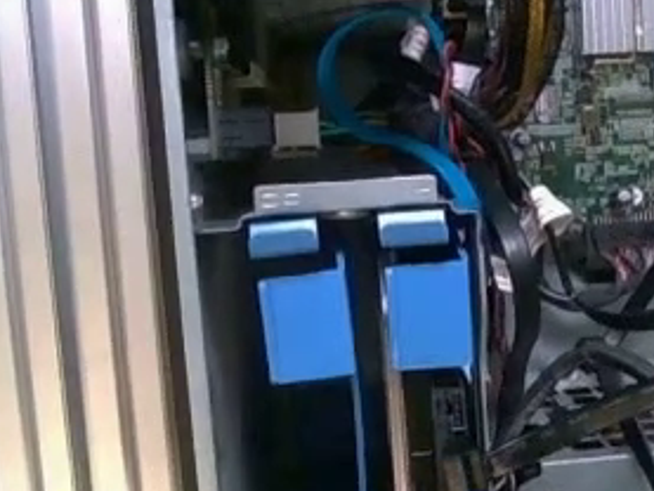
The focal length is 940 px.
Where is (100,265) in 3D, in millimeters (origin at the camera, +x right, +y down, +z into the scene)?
(-89, 8, 383)

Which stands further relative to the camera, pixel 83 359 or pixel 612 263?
pixel 83 359

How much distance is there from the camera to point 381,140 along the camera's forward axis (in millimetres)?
282

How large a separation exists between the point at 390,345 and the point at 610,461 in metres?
0.106

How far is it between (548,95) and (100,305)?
0.196m

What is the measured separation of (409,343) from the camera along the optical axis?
228mm

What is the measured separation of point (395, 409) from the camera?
23.8cm

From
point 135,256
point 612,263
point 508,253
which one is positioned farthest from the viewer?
point 135,256

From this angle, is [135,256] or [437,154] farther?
[135,256]

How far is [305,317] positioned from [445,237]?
0.127 ft

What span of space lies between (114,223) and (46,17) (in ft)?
0.275

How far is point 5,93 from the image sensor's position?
379 millimetres

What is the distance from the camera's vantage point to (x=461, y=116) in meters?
0.281

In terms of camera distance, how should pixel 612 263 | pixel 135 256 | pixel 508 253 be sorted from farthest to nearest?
pixel 135 256, pixel 612 263, pixel 508 253

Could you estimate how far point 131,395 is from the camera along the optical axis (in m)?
0.388

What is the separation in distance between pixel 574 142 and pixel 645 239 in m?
0.047

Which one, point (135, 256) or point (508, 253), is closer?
point (508, 253)

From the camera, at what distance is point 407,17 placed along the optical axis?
0.899 feet

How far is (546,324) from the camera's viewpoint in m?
0.371

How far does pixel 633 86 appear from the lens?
354 millimetres

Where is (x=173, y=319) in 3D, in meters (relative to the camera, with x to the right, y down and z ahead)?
(-0.034, 0.017, 0.217)

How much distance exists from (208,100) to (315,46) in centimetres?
7.2

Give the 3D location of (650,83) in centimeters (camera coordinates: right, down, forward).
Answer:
(12.7, -6.3, 35.4)
